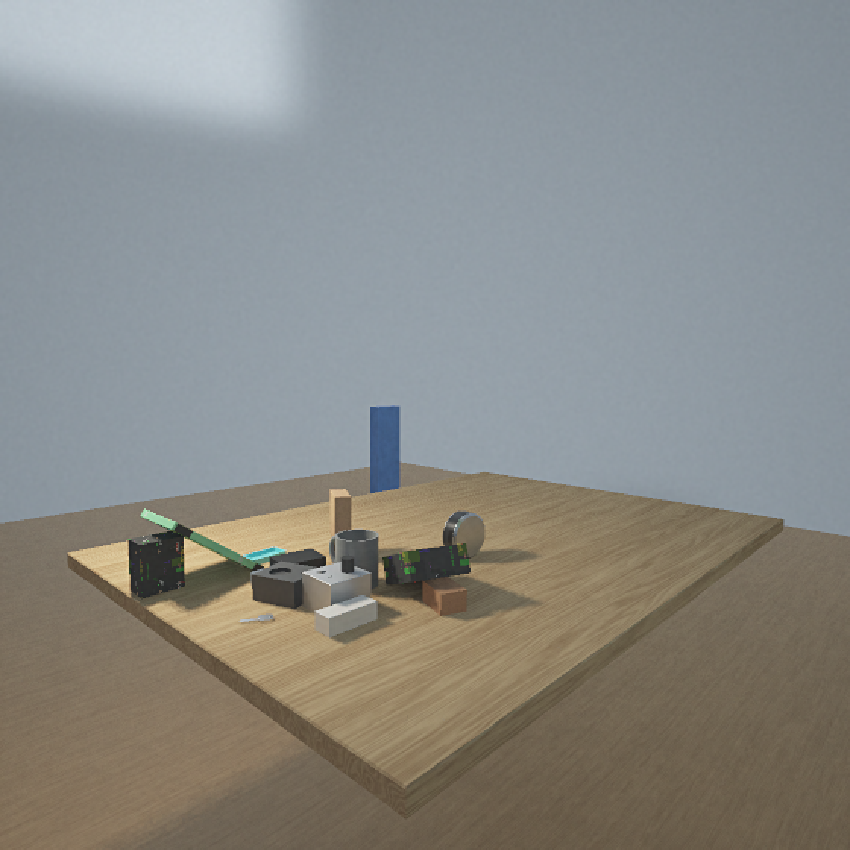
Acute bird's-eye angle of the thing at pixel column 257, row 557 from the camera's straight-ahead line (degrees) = 40
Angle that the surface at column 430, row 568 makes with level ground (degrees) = 69
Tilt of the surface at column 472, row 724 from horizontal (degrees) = 0
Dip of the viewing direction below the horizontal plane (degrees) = 5
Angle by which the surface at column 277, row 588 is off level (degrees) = 89
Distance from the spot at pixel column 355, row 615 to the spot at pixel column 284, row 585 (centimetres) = 13.1
